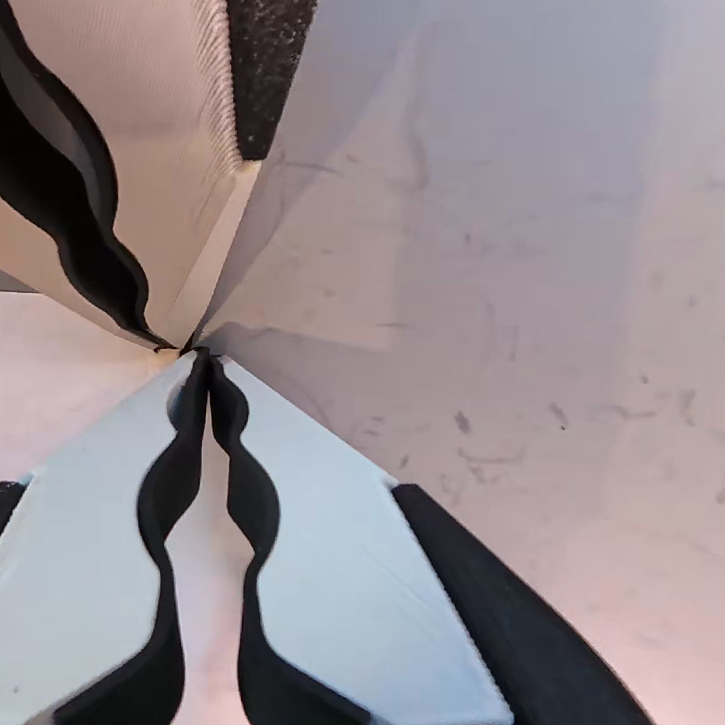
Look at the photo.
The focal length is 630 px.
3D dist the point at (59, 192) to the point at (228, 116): 3.7 centimeters.
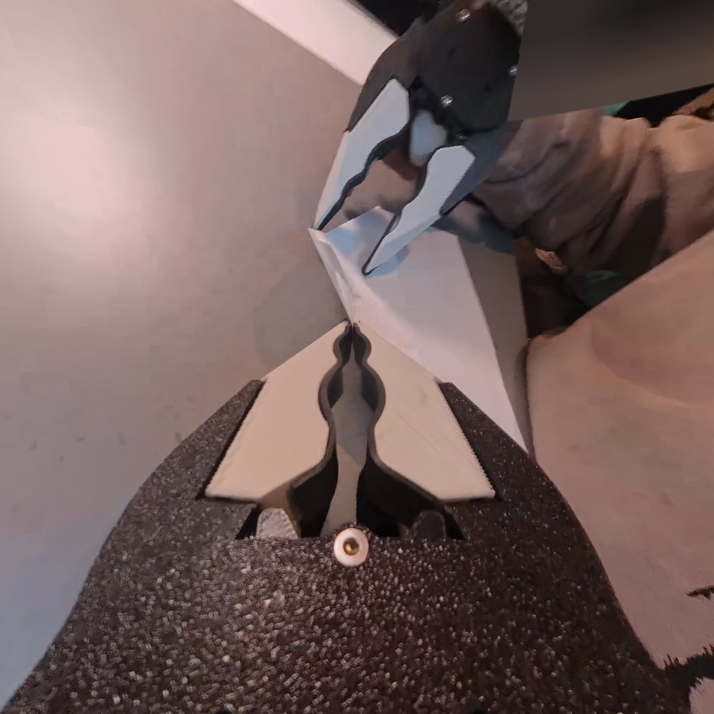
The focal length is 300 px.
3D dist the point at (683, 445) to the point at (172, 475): 27.1 centimeters.
